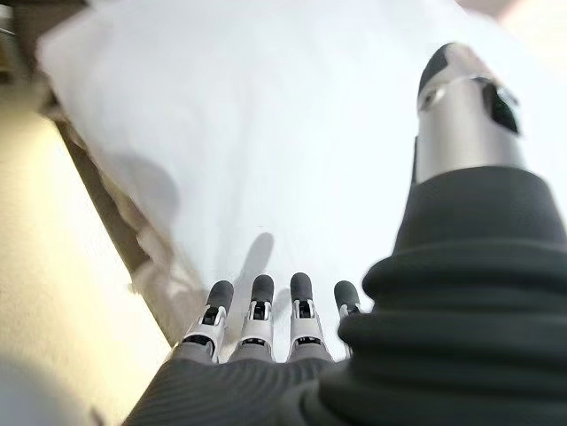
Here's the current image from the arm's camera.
Between the spot at (174, 299) and the spot at (63, 135), how much farther out is the latter?
11.4 cm.

Tell me how far into the scene the spot at (128, 233) sits, measured from the camera.
37.2 cm.

Let me know the depth of the spot at (305, 141).
23.1 cm.

Give me the range from the camera to the spot at (120, 210).
38.2 cm.

Given 98 cm, is the spot at (83, 156) nearer the camera than that? (Y/N)
Y.

i need the depth for the spot at (200, 151)
24.4 cm.

distance from the spot at (63, 135) to the spot at (120, 210)?
16.3 cm.

